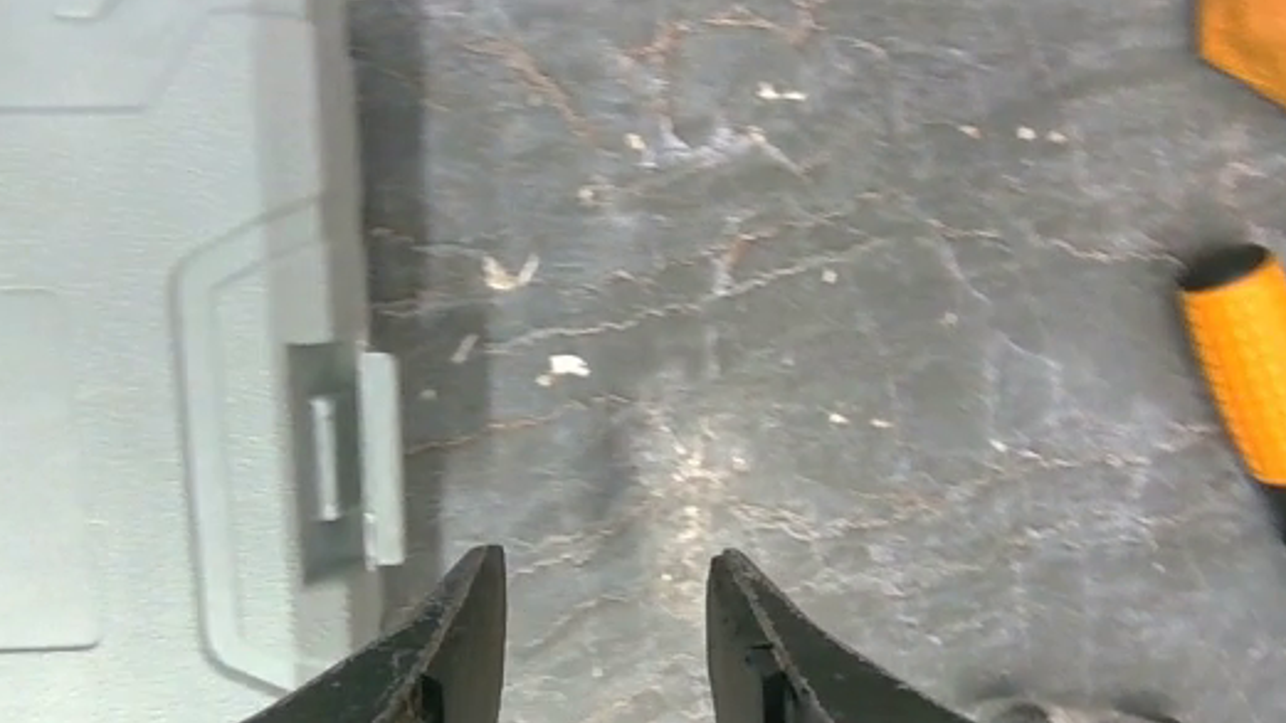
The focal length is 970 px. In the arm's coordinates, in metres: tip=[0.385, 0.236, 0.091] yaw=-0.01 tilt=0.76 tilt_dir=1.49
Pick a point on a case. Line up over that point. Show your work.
Case: at (119, 455)
Going straight down, the gripper lands at: (582, 490)
Offset right in the image: about -0.082 m
Offset up in the image: about 0.016 m
Image right, in the arm's axes = (cos(yaw), sin(yaw)) = (cos(-0.01), sin(-0.01)) = (1.000, -0.010)
Image up, in the arm's axes = (-sin(yaw), cos(yaw)) = (0.010, 1.000)
Move = offset right * image right + offset up * image up = -0.082 * (1.000, -0.010) + 0.016 * (0.010, 1.000) = (-0.082, 0.017) m
Target = tip + move = (0.385, 0.236) + (-0.082, 0.017) = (0.303, 0.253) m
Length of the move = sqrt((-0.082)^2 + 0.017^2) = 0.084 m
Lined up before the move (within 0.02 m)? 0.084 >= 0.02, so no
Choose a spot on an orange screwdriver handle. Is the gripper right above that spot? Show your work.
Orange screwdriver handle: at (1255, 344)
Going straight down, the gripper lands at: (582, 490)
Offset right in the image: about 0.149 m
Offset up in the image: about 0.033 m
Image right, in the arm's axes = (cos(yaw), sin(yaw)) = (cos(-0.01), sin(-0.01)) = (1.000, -0.010)
Image up, in the arm's axes = (-sin(yaw), cos(yaw)) = (0.010, 1.000)
Move = offset right * image right + offset up * image up = 0.149 * (1.000, -0.010) + 0.033 * (0.010, 1.000) = (0.149, 0.032) m
Target = tip + move = (0.385, 0.236) + (0.149, 0.032) = (0.534, 0.268) m
Length of the move = sqrt(0.149^2 + 0.032^2) = 0.152 m
Lined up (within 0.02 m)? 0.152 >= 0.02, so no
